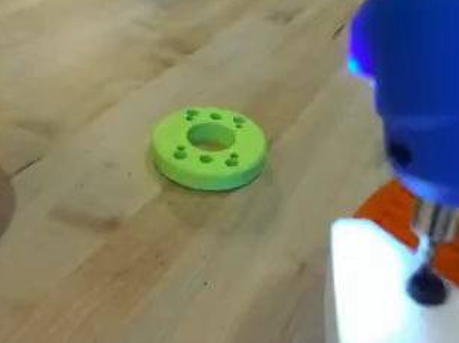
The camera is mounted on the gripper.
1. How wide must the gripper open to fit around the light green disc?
8.7 centimetres
